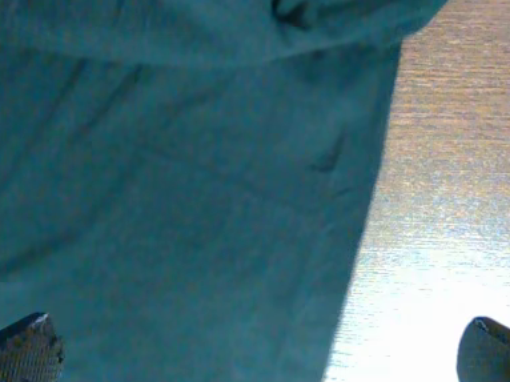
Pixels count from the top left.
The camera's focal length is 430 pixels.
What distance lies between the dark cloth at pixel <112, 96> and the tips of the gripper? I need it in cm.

23.7 cm.

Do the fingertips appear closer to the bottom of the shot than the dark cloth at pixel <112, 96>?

Yes.

